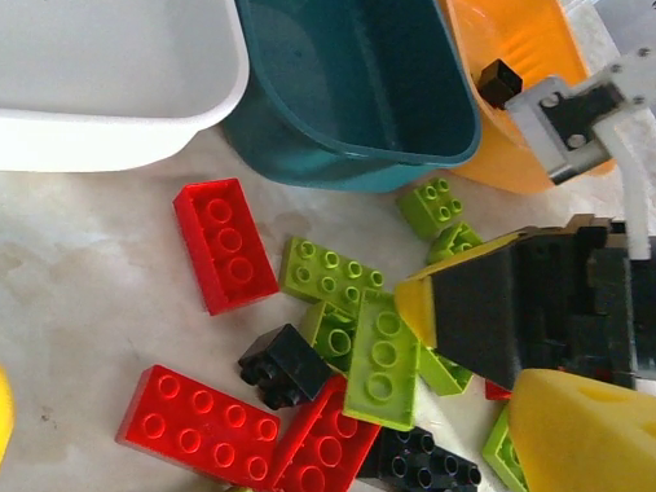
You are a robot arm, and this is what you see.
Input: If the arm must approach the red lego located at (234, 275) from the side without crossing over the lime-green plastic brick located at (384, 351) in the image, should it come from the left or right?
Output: left
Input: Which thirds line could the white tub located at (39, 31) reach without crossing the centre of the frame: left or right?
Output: left
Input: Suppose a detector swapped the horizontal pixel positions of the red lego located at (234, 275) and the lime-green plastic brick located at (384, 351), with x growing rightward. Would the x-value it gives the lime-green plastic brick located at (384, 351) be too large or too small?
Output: too small
